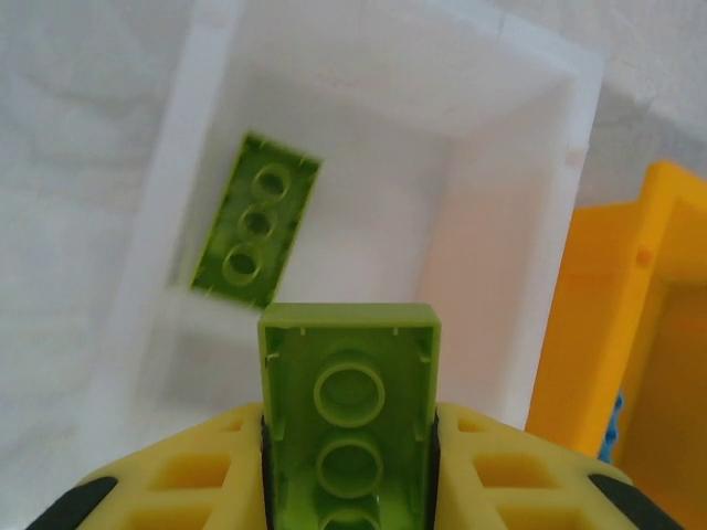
depth reading for the white bin near (497, 254) - 6.4 in
est. distance the green brick near (349, 375) to the white bin near (497, 254) - 4.2 in
farther target (pixel (289, 375), pixel (640, 406)) - pixel (640, 406)
the green brick near (349, 375) distance from lens - 3.0 in
